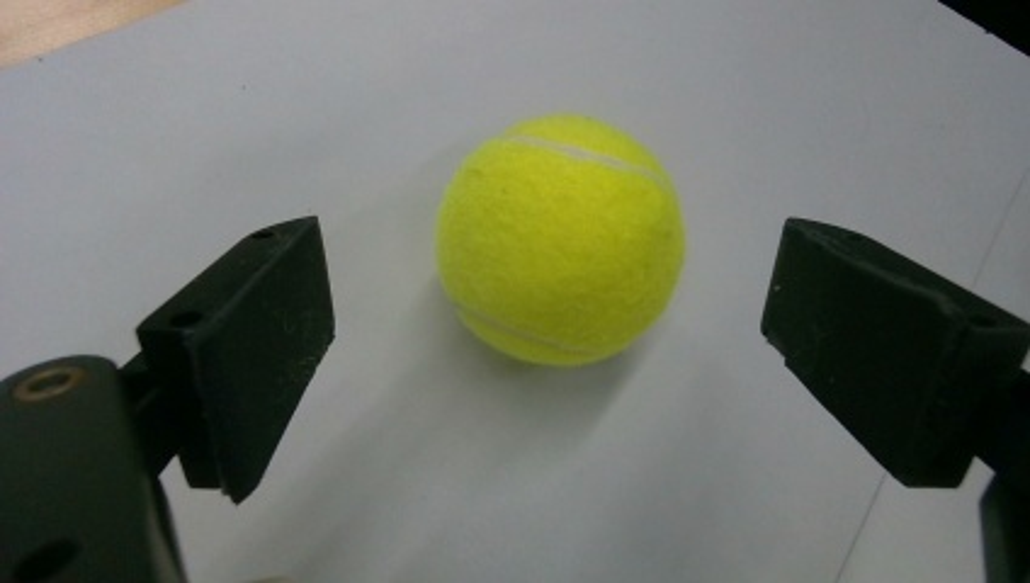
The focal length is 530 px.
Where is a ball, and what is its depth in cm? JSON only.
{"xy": [559, 239], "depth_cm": 11.4}
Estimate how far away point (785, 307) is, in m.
0.09
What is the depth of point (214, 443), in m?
0.07
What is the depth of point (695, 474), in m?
0.16
